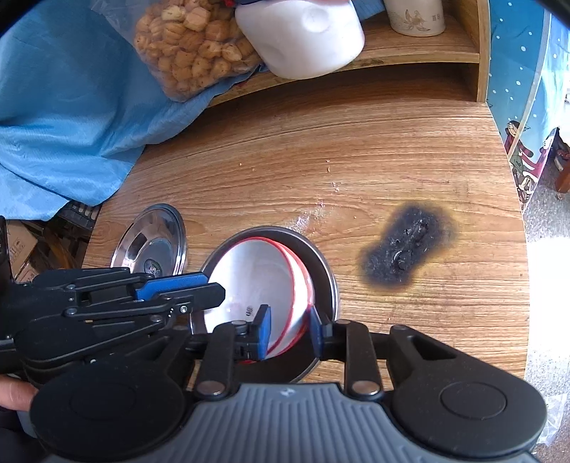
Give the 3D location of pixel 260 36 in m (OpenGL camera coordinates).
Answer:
(-0.025, 0.193, -0.184)

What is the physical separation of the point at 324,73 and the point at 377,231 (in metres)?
0.160

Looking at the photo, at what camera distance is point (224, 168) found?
334 millimetres

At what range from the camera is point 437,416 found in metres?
0.040

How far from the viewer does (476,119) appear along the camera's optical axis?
0.204 metres

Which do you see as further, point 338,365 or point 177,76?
point 177,76

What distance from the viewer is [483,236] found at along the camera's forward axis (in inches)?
6.79

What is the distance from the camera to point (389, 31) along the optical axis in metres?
0.207

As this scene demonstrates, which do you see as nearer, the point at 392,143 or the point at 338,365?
the point at 338,365

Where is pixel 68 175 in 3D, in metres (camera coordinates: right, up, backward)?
(-0.449, 0.147, -0.385)

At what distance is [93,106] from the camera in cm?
34.5

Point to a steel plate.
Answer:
[322, 264]

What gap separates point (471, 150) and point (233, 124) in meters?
0.326

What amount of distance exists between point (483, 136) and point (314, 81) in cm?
24.6

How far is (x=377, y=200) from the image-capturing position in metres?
0.226

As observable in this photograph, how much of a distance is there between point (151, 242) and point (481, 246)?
38.1 centimetres

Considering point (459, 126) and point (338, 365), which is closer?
point (338, 365)

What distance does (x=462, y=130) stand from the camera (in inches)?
8.22
